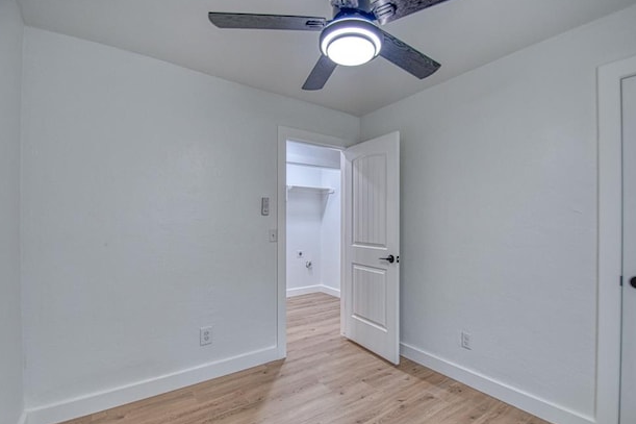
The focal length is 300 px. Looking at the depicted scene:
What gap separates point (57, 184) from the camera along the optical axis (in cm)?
193

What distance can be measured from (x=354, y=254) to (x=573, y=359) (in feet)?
5.98

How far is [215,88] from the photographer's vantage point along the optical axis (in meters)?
2.50

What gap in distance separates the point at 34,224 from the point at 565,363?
334cm

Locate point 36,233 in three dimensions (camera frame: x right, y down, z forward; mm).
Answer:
(-1695, 133, 1864)

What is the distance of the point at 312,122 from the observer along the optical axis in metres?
3.03

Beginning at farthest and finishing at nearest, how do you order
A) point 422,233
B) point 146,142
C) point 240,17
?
1. point 422,233
2. point 146,142
3. point 240,17

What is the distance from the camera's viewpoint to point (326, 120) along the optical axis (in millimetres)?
3124

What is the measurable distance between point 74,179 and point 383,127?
2603 mm

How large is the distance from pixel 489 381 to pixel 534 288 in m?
0.78

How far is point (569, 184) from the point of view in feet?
6.05

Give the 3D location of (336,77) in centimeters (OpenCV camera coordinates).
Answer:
(15, -108, 246)

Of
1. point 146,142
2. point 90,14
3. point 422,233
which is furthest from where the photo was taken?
point 422,233

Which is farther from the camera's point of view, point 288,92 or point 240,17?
point 288,92

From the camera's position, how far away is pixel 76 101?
6.54 ft

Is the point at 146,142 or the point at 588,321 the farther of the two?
the point at 146,142

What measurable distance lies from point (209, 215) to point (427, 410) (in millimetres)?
2113

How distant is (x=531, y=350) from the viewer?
77.9 inches

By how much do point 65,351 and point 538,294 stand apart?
305 cm

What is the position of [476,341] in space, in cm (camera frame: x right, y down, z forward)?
(121, 99, 228)

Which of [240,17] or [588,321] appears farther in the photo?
[588,321]

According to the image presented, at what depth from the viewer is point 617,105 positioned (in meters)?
1.67

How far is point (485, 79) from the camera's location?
2.26 meters
